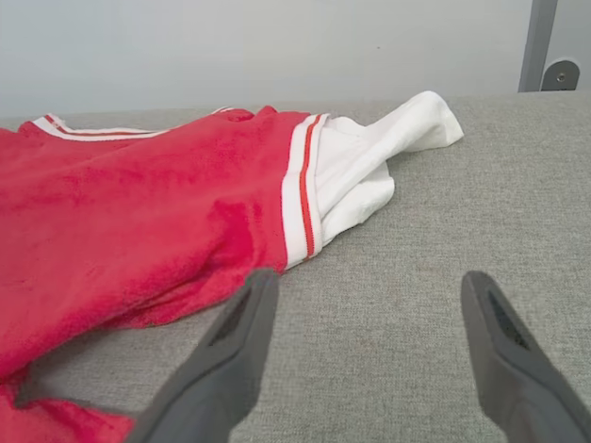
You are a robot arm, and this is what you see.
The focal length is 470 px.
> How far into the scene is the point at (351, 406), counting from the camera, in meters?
0.190 meters.
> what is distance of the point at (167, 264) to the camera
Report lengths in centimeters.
22.1 centimeters.
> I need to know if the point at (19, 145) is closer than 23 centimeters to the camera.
No.
